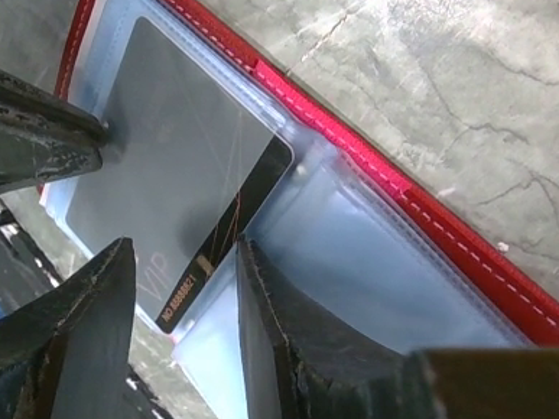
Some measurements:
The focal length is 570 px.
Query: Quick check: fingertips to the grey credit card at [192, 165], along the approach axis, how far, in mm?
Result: approx. 18 mm
